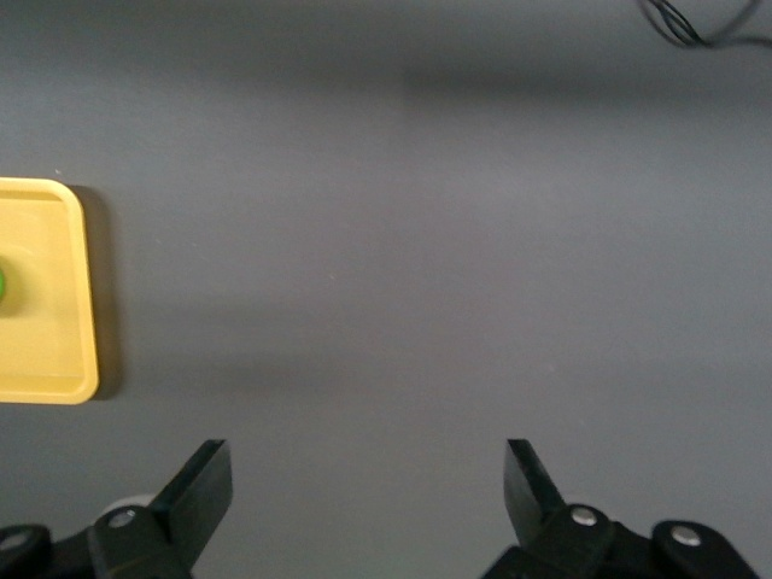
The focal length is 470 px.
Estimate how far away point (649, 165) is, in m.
0.53
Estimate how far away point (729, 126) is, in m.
0.52
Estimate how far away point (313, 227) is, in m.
0.54
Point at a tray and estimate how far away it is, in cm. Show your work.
Location: (42, 291)
Endpoints: (49, 180), (49, 403)
Size in pixels = 403 - 180 = 223 px
Actual size ~ 26.7 cm
Depth = focal length * actual size / size in pixels = 470 * 26.7 / 223 = 56.3 cm
